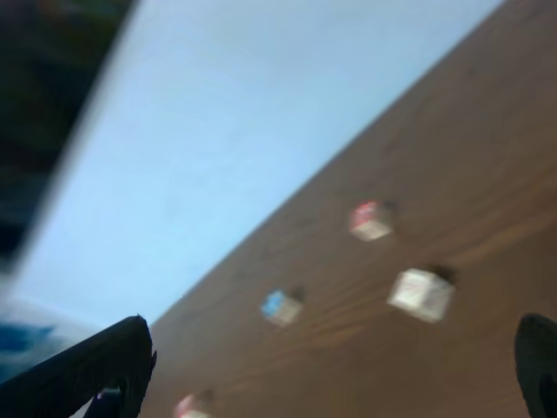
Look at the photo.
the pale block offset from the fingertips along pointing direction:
17.3 centimeters
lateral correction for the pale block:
Right: 7.3 centimeters
